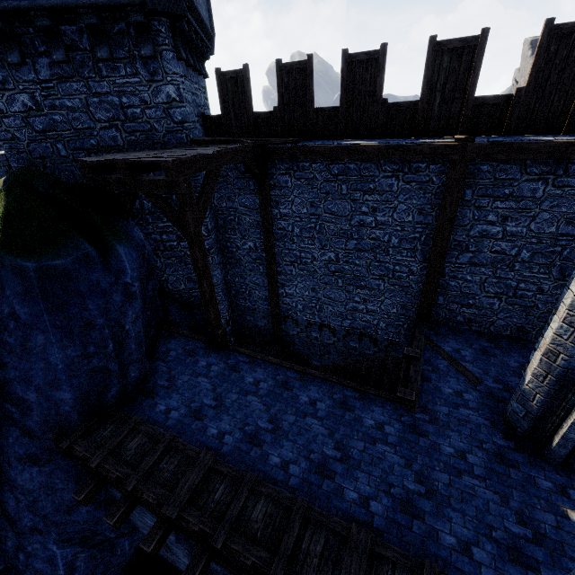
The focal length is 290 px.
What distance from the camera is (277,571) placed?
163 inches

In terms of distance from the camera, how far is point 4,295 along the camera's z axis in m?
5.95

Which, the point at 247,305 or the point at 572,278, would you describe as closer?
the point at 572,278

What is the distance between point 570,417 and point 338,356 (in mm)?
7033

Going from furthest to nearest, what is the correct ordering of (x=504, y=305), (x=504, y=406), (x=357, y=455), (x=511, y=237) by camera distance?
1. (x=504, y=305)
2. (x=511, y=237)
3. (x=504, y=406)
4. (x=357, y=455)

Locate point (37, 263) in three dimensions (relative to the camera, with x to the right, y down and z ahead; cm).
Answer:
(-510, -48, 586)

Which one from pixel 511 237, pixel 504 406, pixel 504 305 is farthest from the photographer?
pixel 504 305

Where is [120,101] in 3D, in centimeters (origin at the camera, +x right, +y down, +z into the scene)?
(-425, -473, 732)

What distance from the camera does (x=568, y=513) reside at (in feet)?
15.1

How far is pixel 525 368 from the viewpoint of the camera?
6.91 m

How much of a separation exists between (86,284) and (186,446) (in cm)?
404

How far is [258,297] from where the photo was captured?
11.5 m

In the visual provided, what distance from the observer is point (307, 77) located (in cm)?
787

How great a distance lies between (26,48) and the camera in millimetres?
6664

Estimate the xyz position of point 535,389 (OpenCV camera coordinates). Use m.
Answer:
(4.45, 1.83, 5.15)

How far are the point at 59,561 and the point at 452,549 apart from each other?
30.1ft

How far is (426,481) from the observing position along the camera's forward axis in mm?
5117

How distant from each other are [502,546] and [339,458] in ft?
8.57

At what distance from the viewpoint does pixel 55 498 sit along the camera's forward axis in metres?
6.87

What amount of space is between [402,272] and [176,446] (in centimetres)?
723

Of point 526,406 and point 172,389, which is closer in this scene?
point 526,406

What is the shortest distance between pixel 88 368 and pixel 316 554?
576 centimetres
